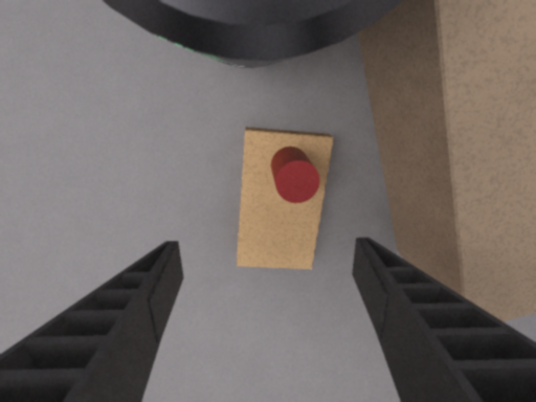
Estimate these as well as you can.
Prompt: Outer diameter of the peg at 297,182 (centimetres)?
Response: around 2.0 cm

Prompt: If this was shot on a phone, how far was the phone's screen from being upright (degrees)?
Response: around 68°

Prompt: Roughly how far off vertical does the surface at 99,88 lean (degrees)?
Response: around 90°

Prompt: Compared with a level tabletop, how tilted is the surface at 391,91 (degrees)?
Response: around 90°

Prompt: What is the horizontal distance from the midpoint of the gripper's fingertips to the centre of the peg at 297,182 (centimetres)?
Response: around 2.4 cm

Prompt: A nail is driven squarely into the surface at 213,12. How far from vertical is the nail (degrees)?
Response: around 0°

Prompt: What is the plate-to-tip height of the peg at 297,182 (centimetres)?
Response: around 2.8 cm

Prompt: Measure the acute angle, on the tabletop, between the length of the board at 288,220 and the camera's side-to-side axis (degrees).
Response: around 85°

